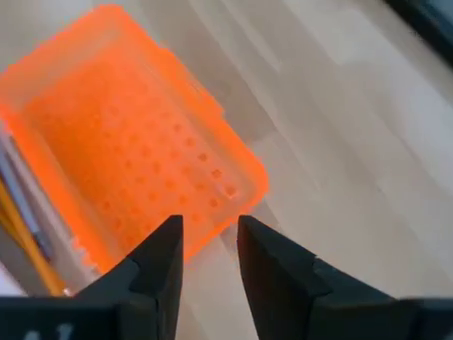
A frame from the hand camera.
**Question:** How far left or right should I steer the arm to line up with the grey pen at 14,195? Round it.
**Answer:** left by 15 centimeters

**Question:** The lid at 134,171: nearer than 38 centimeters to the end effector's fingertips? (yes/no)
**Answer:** yes

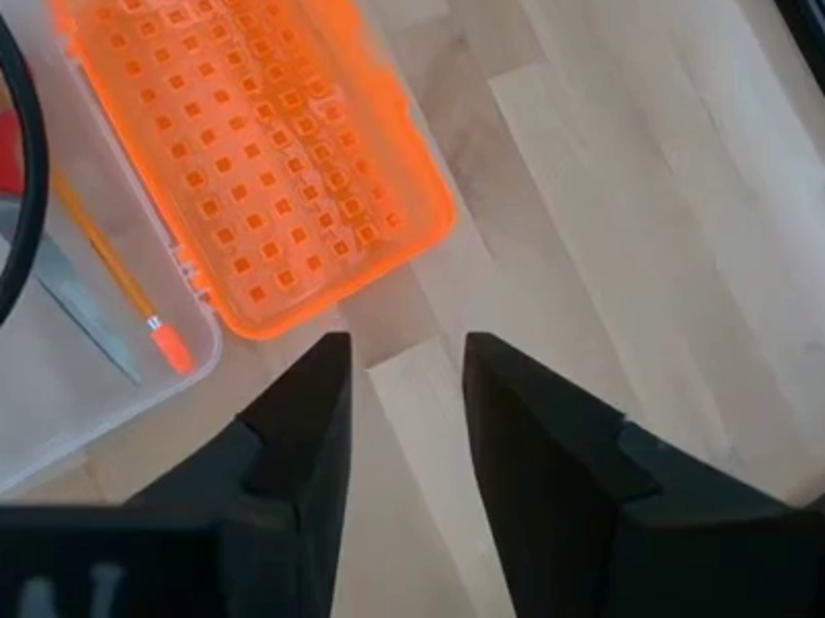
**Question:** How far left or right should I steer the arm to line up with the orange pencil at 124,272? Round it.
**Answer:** left by 13 centimeters

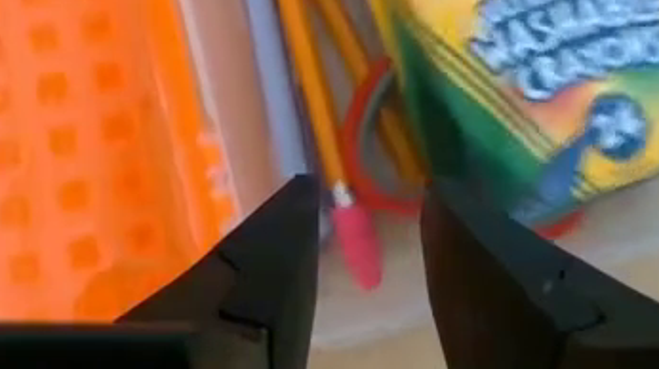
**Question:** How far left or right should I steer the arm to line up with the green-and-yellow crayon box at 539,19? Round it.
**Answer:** right by 4 centimeters

